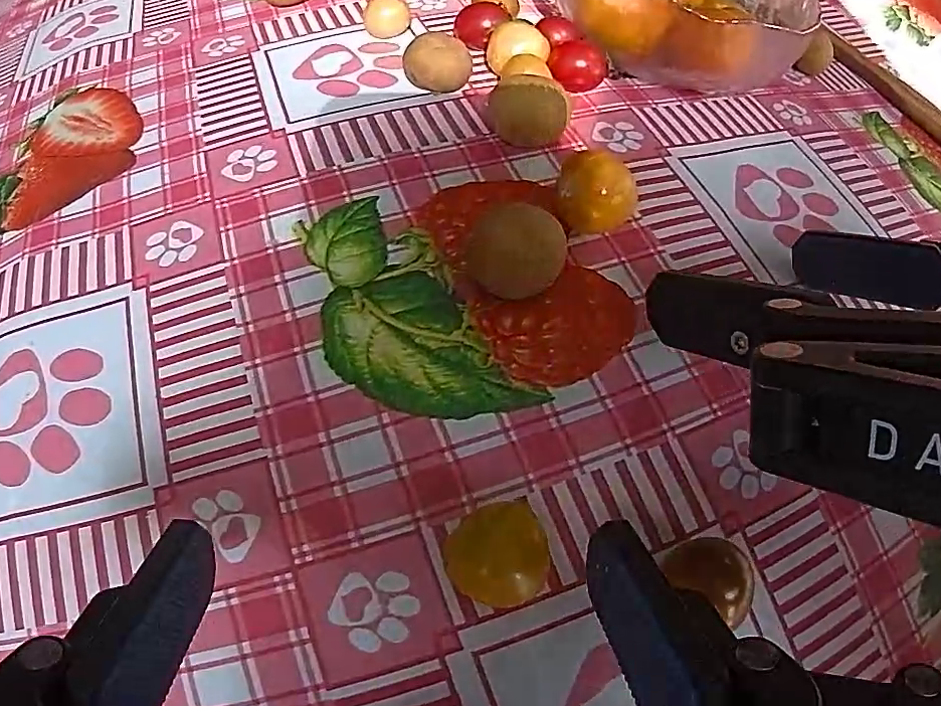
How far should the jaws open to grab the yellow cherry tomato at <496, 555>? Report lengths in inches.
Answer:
0.8in.
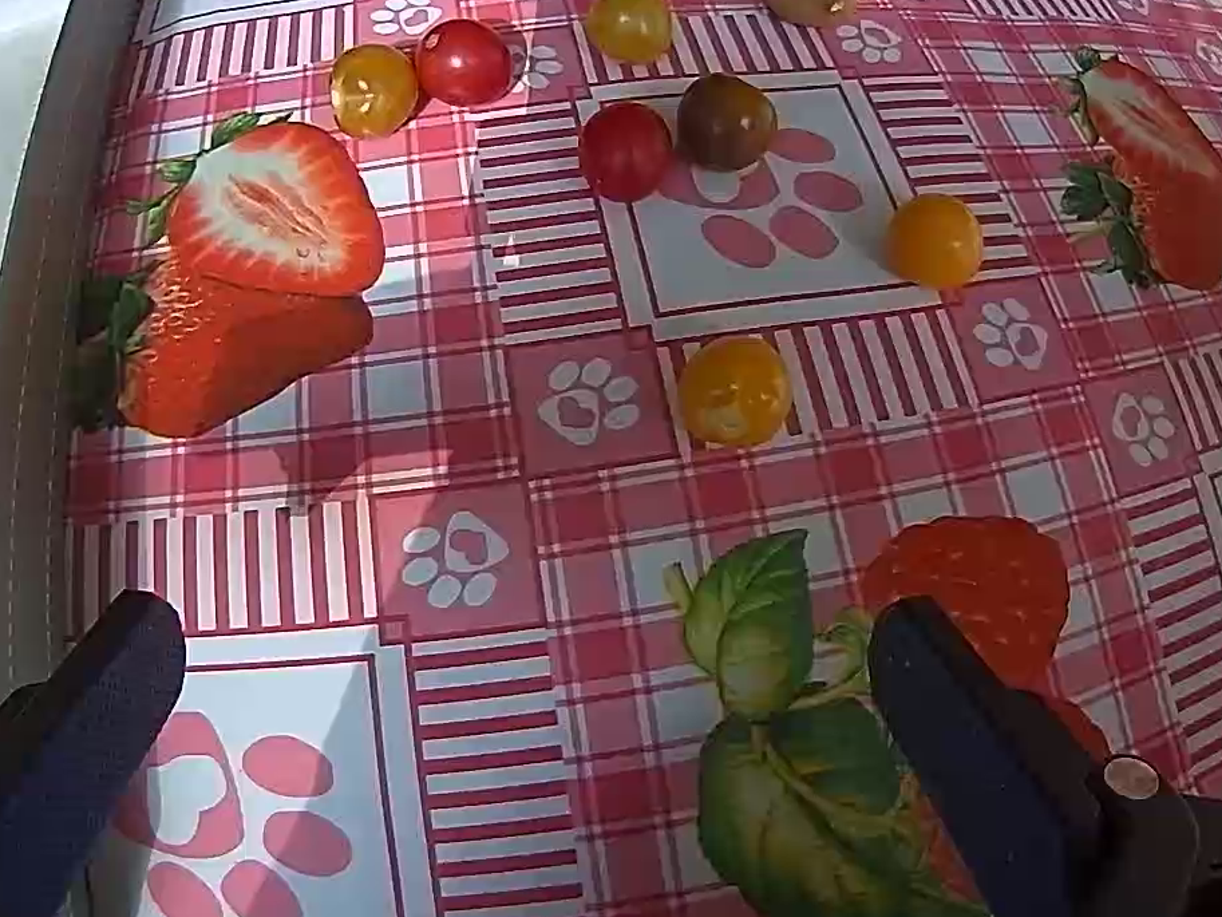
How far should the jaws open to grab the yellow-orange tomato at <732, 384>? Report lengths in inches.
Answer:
0.8in.
